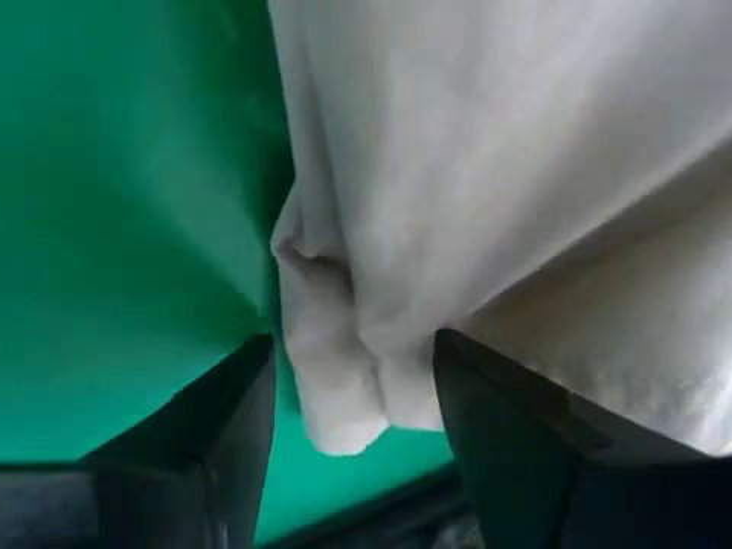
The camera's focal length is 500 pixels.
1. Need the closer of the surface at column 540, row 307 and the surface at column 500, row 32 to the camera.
The nearer to the camera, of the surface at column 540, row 307 and the surface at column 500, row 32, is the surface at column 500, row 32.
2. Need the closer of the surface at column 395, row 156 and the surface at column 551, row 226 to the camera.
The nearer to the camera, of the surface at column 395, row 156 and the surface at column 551, row 226, is the surface at column 395, row 156.
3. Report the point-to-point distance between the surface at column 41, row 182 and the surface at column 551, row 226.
The distance from the surface at column 41, row 182 to the surface at column 551, row 226 is 98 mm.
